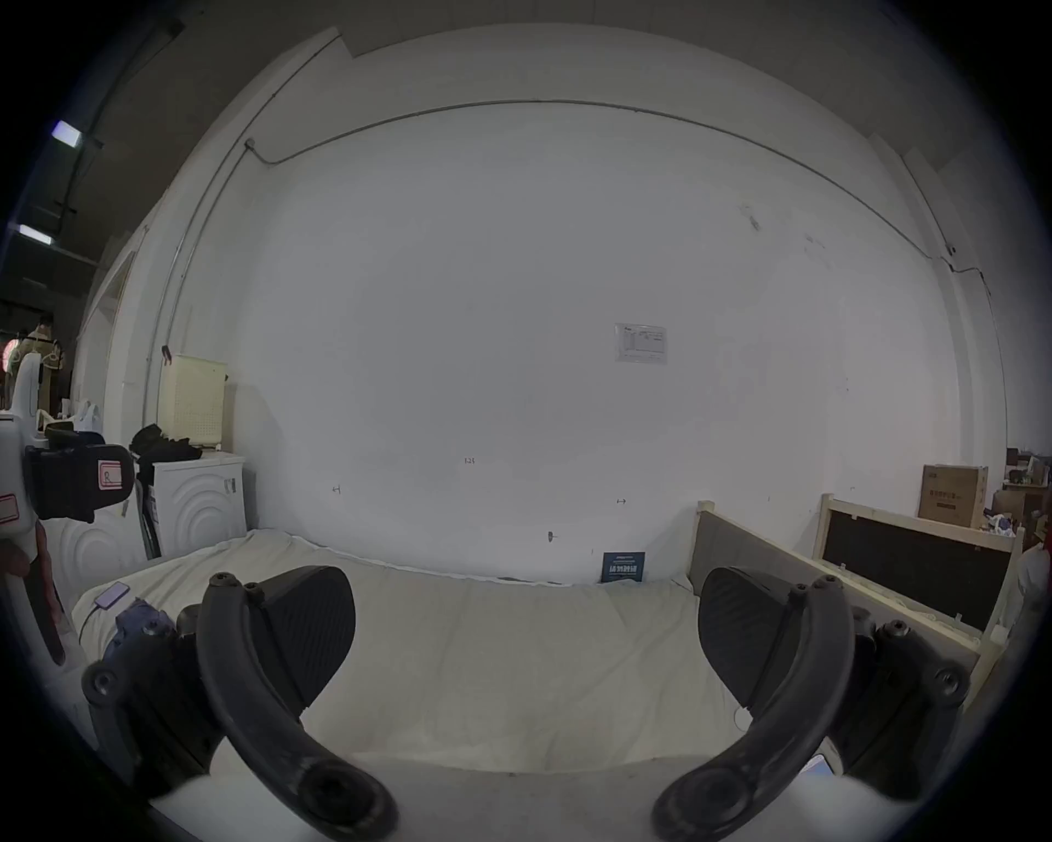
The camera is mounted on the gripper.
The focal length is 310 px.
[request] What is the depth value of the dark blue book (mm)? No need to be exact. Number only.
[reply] 1172
